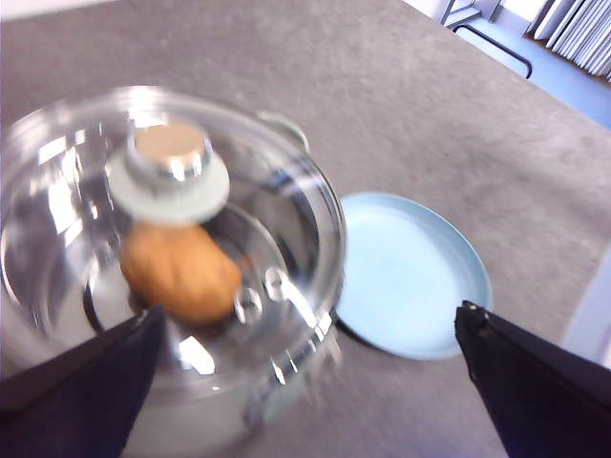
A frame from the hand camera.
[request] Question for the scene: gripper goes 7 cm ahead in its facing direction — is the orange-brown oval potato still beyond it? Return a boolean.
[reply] true
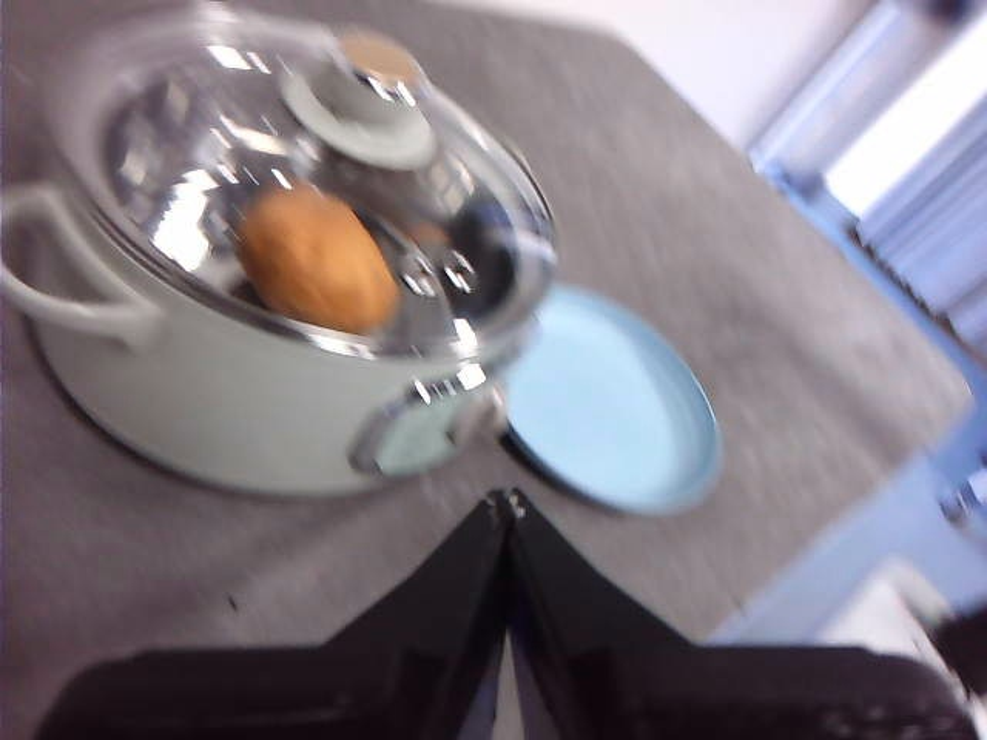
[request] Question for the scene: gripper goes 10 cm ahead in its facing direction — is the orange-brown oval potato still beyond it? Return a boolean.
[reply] true
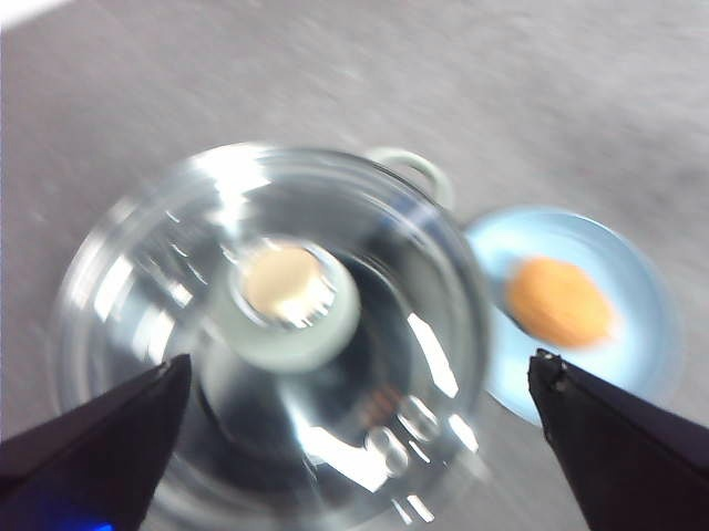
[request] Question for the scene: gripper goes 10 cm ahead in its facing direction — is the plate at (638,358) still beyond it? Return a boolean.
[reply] true
